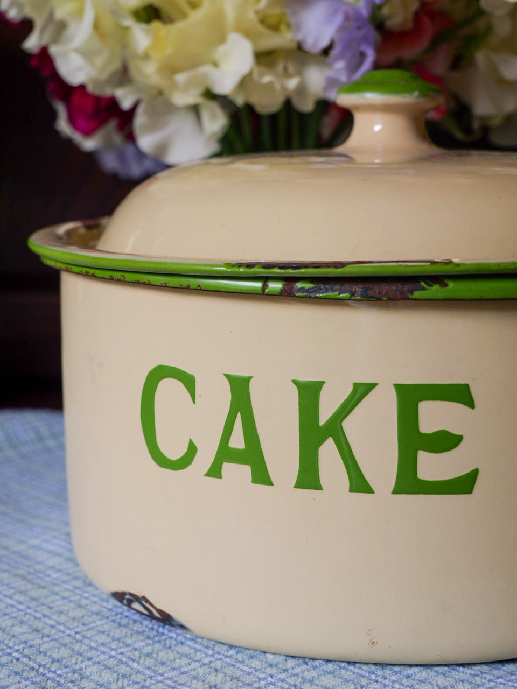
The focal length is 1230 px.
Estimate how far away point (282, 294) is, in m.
0.513
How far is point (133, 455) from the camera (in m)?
0.574
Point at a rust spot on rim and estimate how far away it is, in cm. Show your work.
Pixel: (335, 265)
Opposite edges: (233, 265), (453, 262)
Apparent span = sqrt((453 - 233)^2 + (265 - 262)^2) = 220 px
Real span: about 9.1 cm
Distance from the camera = focal length * real span / apparent span = 1230 * 9.1 / 220 = 50.9 cm
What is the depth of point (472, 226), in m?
0.521
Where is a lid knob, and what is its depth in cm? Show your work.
Pixel: (388, 116)
Opposite edges: (359, 162), (416, 75)
Apparent span = sqrt((416 - 359)^2 + (162 - 75)^2) = 104 px
Real span: about 5.1 cm
Distance from the camera = focal length * real span / apparent span = 1230 * 5.1 / 104 = 60.3 cm
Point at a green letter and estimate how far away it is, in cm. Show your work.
Pixel: (427, 440)
Opposite edges: (427, 384), (428, 493)
Apparent span = sqrt((428 - 427)^2 + (493 - 384)^2) = 109 px
Real span: about 4.6 cm
Distance from the camera = focal length * real span / apparent span = 1230 * 4.6 / 109 = 51.9 cm
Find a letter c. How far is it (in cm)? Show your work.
Pixel: (151, 420)
Opposite edges: (160, 364), (167, 468)
Apparent span = sqrt((167 - 160)^2 + (468 - 364)^2) = 104 px
Real span: about 4.7 cm
Distance from the camera = focal length * real span / apparent span = 1230 * 4.7 / 104 = 55.6 cm
